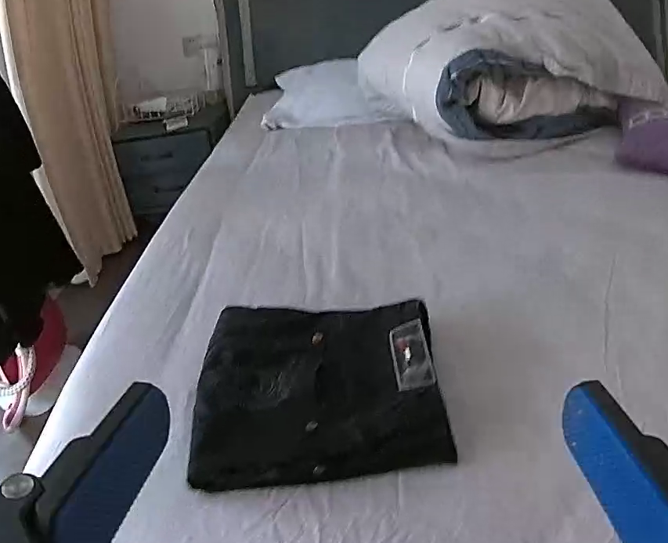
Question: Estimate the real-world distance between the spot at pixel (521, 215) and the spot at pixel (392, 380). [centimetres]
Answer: 48.7

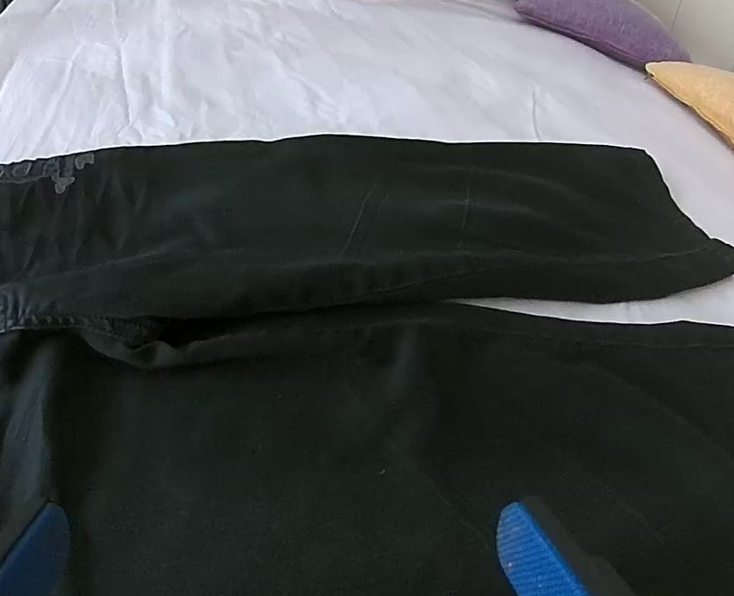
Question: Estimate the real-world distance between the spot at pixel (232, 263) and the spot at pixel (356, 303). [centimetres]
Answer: 6.7

